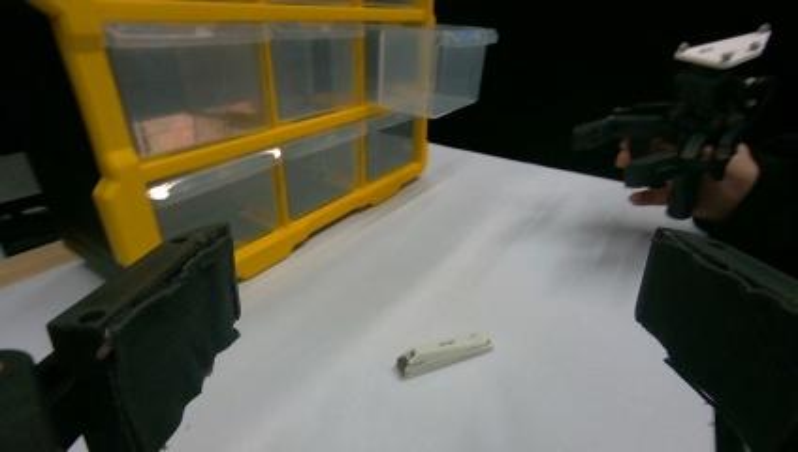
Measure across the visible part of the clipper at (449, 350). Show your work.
Physical span ≈ 7.0 cm
Edges: (396, 368), (489, 337)
Span in pixels = √((489 - 396)² + (368 - 337)²) = 98 px
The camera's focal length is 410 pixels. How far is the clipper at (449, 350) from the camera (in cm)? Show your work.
Depth = focal length × physical span / span in pixels = 410 × 7.0 / 98 = 29.3 cm
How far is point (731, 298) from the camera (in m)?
0.068
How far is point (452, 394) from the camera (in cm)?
26.0
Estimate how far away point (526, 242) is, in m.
0.437
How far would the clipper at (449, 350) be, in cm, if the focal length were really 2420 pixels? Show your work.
Depth = focal length × physical span / span in pixels = 2420 × 7.0 / 98 = 172.9 cm
